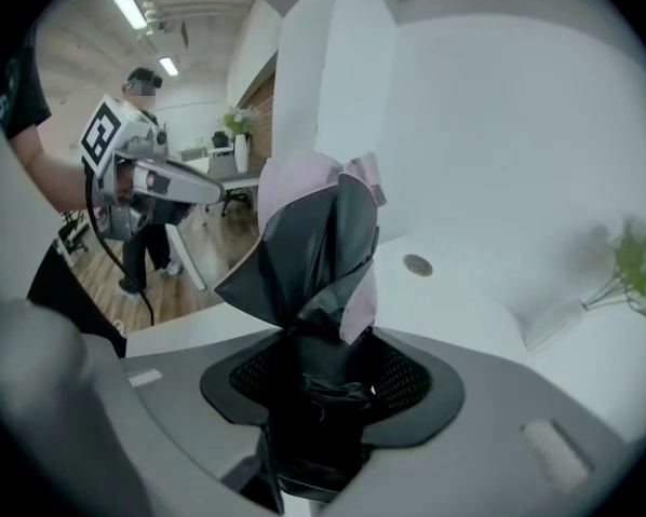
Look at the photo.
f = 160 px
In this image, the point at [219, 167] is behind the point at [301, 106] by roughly 635 mm.
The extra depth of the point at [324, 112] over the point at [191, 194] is 121 mm.
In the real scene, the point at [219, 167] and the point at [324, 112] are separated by 1049 mm, point to point.
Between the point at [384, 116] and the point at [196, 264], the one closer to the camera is the point at [384, 116].
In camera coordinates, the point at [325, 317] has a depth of 91 mm.
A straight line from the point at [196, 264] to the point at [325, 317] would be 1633 mm long.
